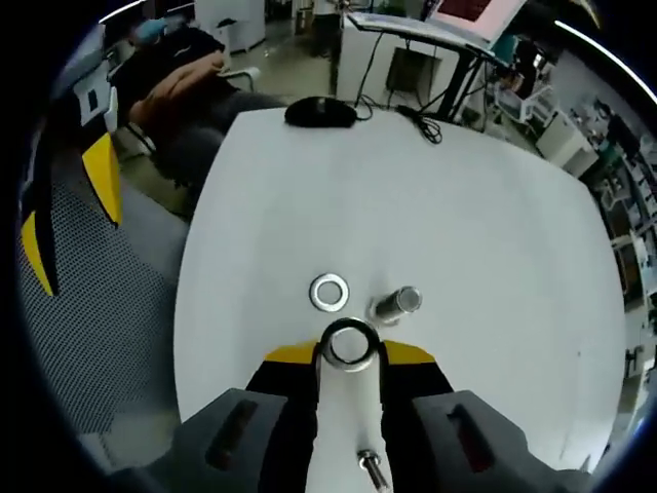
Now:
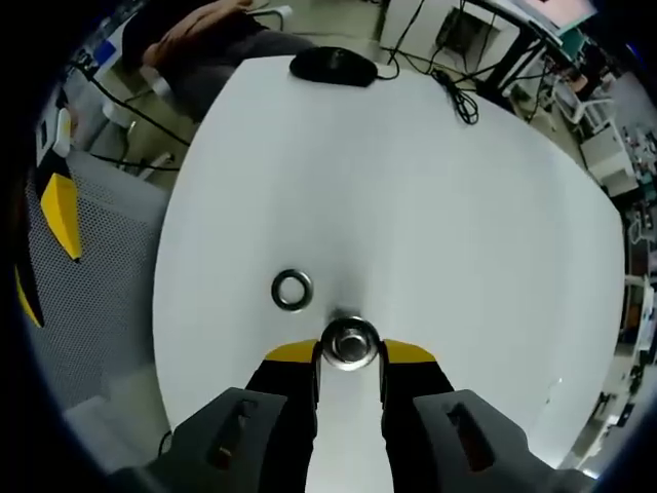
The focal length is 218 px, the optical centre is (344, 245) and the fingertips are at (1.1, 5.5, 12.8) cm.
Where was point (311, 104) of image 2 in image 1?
[307, 146]
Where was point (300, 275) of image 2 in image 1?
[334, 279]
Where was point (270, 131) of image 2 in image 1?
[279, 169]
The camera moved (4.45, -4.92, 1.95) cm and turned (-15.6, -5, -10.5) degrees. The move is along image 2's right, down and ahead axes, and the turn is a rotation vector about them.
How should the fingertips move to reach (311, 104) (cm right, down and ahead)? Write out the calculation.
Same point in image 1: (307, 146)
Lens distortion: too large to triangulate
Estimated depth ~ 21.2 cm
Right of the camera ~ -3.8 cm
Down from the camera ~ -16.3 cm
From the fingertips = (right, down, depth) - fingertips = (-3.8, -16.3, 21.2) - (1.1, 5.5, 12.8) = (-4.9, -21.8, 8.4) cm
Would the fingertips close on that exact spot? no
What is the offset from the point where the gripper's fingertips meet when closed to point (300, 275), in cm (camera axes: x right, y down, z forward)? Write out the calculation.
Same point in image 1: (334, 279)
Lens distortion: small
Corrected for the turn = (334, 279) rotated by (15.6, 5, 10.5) degrees = (352, 219)
Shift in y = 219 - 275 = -56 px
Pixels from centre = 219 - 245 = -26 px
Depth = (focal length * move down - pixels from centre * move ahead) / shift = (218 * (-4.92) - (-26) * 1.95) / (-56) = (-1072.56 - (-50.7)) / (-56) = -1021.86 / (-56) = 18.2 cm
Right of the camera = (x - centre x) * depth / focal length = (300 - 344) * 18.2 / 218 = -3.7 cm
Down from the camera = (y - centre y) * depth / focal length = (275 - 245) * 18.2 / 218 = 2.5 cm
From the fingertips = (right, down, depth) - fingertips = (-3.7, 2.5, 18.2) - (1.1, 5.5, 12.8) = (-4.8, -3.0, 5.4) cm
Would the fingertips close on that exact spot? no
